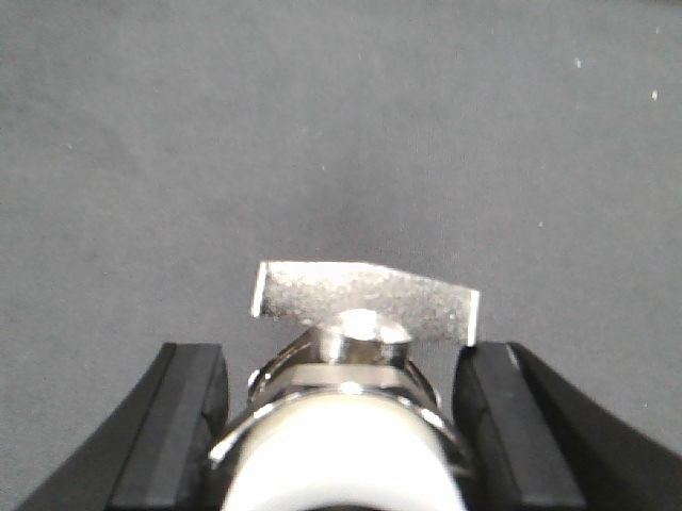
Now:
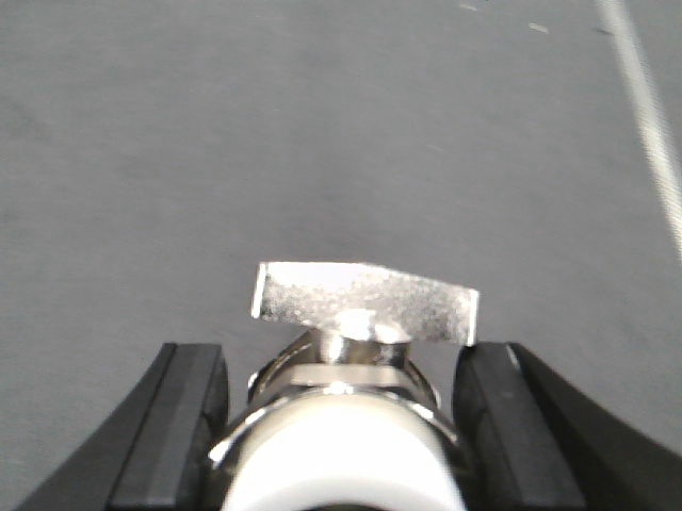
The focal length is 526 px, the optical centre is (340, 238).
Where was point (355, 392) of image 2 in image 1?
moved
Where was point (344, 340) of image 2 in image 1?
moved
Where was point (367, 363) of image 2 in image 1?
moved
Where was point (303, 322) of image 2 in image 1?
moved
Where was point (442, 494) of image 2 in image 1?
on the gripper
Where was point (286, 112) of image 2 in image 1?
[376, 164]
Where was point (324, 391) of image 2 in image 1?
moved
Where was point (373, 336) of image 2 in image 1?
moved
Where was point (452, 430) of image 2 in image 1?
on the gripper
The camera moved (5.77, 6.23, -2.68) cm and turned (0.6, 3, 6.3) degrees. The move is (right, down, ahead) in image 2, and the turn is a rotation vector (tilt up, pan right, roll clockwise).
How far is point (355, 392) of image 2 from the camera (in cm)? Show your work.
Match in image 1: it moved, so can't triangulate
Estimated depth ≈ 9.1 cm
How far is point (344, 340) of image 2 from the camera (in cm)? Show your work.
Match in image 1: it moved, so can't triangulate
Estimated depth ≈ 10.2 cm
